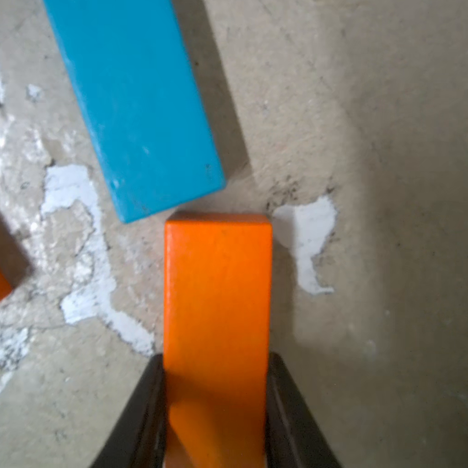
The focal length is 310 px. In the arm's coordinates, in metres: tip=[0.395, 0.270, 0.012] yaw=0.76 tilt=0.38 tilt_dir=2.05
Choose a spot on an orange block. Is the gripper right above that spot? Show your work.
Orange block: at (217, 293)
Where the gripper would land: (214, 371)
Error right in the image: about 0.000 m
Error up in the image: about 0.028 m
Image right, in the arm's axes = (cos(yaw), sin(yaw)) = (cos(0.76), sin(0.76)) = (0.725, 0.689)
Image up, in the arm's axes = (-sin(yaw), cos(yaw)) = (-0.689, 0.725)
Move = error right * image right + error up * image up = 0.000 * (0.725, 0.689) + 0.028 * (-0.689, 0.725) = (-0.019, 0.020) m
Target = tip + move = (0.395, 0.270) + (-0.019, 0.020) = (0.376, 0.290) m
Distance to move = sqrt((-0.019)^2 + 0.020^2) = 0.028 m
Lined up (within 0.02 m)? 0.028 >= 0.02, so no
